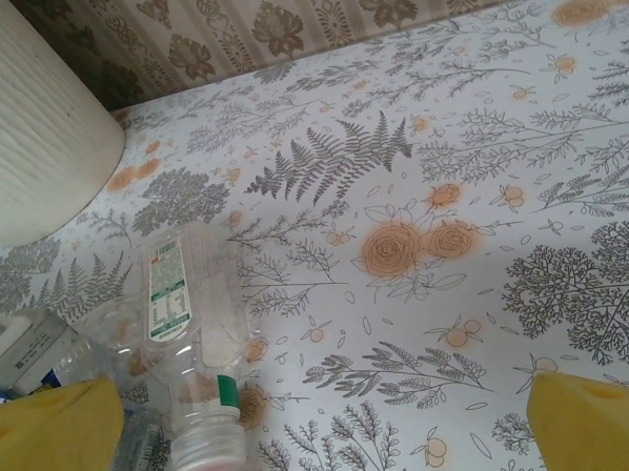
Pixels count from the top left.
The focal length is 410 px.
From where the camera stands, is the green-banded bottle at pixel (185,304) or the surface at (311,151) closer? The green-banded bottle at pixel (185,304) sits closer.
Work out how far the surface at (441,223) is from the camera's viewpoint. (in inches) Around 11.1 in.
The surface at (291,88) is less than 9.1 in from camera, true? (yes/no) no
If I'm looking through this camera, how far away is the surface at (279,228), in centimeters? Estimated at 34.2 cm.
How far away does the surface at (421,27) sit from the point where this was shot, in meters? 0.420 m.
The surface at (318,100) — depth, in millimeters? Estimated at 424 mm.
